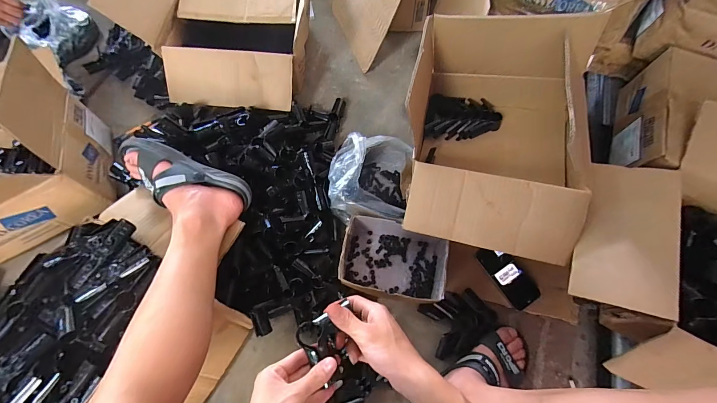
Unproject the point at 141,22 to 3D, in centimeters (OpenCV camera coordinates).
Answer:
(-51.5, -42.6, 76.7)

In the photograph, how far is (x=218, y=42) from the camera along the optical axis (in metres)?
1.001

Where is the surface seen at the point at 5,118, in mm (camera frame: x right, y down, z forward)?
(-599, -141, 547)

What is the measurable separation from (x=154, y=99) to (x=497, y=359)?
105.1 centimetres

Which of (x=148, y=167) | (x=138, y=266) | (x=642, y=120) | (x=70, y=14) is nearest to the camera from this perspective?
(x=138, y=266)

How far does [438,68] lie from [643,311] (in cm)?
61.9

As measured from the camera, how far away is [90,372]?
20.04 inches

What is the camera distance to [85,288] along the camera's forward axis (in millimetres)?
545

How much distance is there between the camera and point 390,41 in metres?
0.987

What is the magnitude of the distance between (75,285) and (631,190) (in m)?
0.966

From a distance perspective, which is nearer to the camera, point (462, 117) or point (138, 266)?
point (138, 266)

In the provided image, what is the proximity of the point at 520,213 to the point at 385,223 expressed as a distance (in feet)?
0.964

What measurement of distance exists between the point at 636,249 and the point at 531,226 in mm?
158

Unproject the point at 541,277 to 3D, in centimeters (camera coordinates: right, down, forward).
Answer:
(40.2, 16.8, 71.1)

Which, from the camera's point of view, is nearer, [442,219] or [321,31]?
[442,219]

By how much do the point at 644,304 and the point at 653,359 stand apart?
9.4cm

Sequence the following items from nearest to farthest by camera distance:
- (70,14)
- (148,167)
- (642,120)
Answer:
(148,167) → (642,120) → (70,14)

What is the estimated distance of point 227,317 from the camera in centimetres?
62.3

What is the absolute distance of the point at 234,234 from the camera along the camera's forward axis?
618mm

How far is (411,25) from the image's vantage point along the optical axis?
0.963 metres

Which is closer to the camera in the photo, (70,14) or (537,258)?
(537,258)

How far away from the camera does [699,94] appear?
2.150 feet

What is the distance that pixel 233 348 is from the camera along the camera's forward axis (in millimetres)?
646
